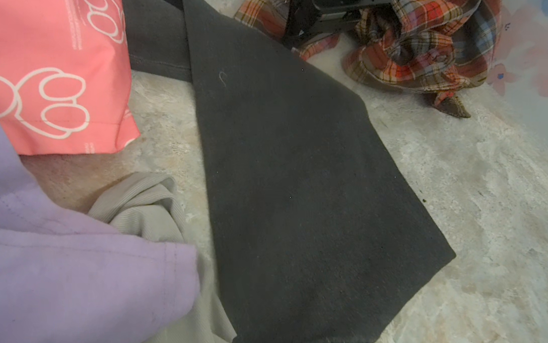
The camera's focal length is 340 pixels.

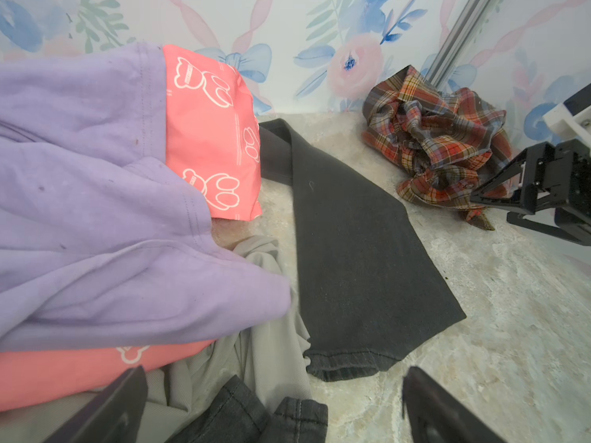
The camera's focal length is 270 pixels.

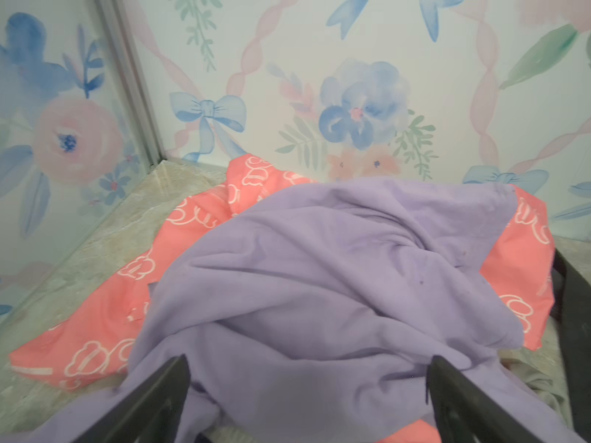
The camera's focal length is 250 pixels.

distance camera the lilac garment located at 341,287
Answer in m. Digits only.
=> 0.187
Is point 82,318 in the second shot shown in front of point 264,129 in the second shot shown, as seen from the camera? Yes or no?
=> yes
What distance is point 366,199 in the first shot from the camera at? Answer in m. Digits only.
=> 0.307
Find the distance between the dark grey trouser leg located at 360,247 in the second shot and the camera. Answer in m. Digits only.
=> 0.365
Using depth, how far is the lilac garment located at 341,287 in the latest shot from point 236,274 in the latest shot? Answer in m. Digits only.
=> 0.080
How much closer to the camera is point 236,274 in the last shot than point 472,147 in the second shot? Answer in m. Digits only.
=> 0.269
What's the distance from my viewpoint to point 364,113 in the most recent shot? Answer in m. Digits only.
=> 0.425
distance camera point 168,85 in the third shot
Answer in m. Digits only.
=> 0.454
